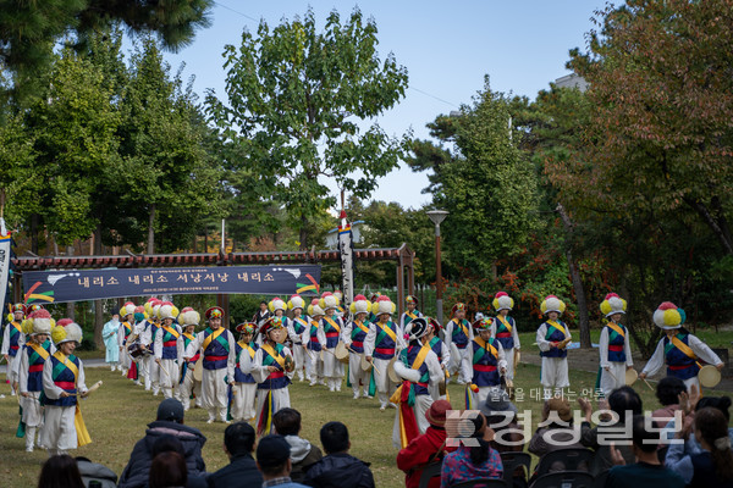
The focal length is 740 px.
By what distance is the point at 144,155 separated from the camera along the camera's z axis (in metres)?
29.6

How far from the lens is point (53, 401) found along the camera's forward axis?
946 cm

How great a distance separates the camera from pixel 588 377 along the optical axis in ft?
57.4

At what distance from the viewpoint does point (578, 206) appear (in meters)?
17.1

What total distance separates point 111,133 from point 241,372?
64.7 ft

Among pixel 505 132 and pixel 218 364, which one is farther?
pixel 505 132

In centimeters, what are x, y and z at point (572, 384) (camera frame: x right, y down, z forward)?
(449, 308, 1609)

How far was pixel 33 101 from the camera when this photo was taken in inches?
357

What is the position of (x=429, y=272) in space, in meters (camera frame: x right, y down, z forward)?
(3.02, 1.38, 35.44)

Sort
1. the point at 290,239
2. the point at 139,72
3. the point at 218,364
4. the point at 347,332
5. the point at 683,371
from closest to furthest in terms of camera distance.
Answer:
the point at 683,371 → the point at 218,364 → the point at 347,332 → the point at 139,72 → the point at 290,239

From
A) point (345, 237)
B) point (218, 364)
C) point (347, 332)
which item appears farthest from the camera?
point (345, 237)

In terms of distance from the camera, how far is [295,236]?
2114 inches

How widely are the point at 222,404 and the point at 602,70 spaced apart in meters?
11.3

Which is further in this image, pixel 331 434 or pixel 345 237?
pixel 345 237

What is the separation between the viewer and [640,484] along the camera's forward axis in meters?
4.43

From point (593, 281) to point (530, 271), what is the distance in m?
3.73

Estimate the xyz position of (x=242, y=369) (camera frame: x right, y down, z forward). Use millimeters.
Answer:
(-1967, 1987, 11711)

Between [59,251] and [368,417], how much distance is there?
2925 cm

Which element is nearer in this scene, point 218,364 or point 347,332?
point 218,364

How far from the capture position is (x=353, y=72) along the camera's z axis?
27141mm

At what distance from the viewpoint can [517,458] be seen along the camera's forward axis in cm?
576

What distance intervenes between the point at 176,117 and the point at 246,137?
5.49 meters

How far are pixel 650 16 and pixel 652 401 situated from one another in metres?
8.89
